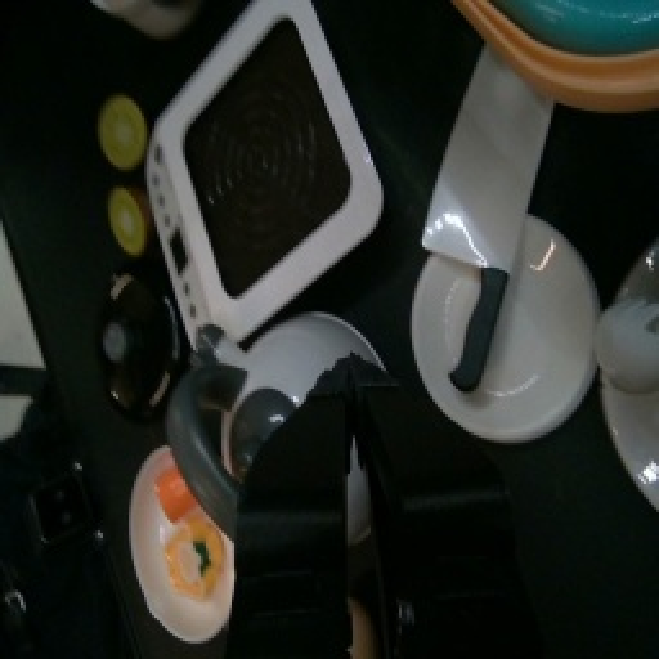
Q: Guess how far the spot at pixel column 601, row 196 is from the lens.
A: around 22.8 cm
Q: Tell me the distance from the viewpoint to the spot at pixel column 341, row 559.
A: around 7.1 cm
Q: Give an estimate of the distance between the small white plate near column 554, row 361 and the spot at pixel column 642, row 50.
A: around 13.4 cm
Q: Estimate, in the real 3D scene, the distance from the spot at pixel column 341, row 559 to the spot at pixel column 503, row 238.
A: around 21.0 cm
Q: So how far is the spot at pixel column 153, row 624 from the spot at pixel column 101, row 60?
A: around 40.6 cm
Q: How far is the small white plate near column 554, row 361 from me, looking through this camera?
A: around 22.6 cm
Q: For the log: distance between the spot at pixel column 371, row 248 and the spot at pixel column 601, row 196?
A: around 13.8 cm
Q: Next: the spot at pixel column 101, row 60 or the spot at pixel column 503, row 238, which is closer to the camera?
A: the spot at pixel column 503, row 238
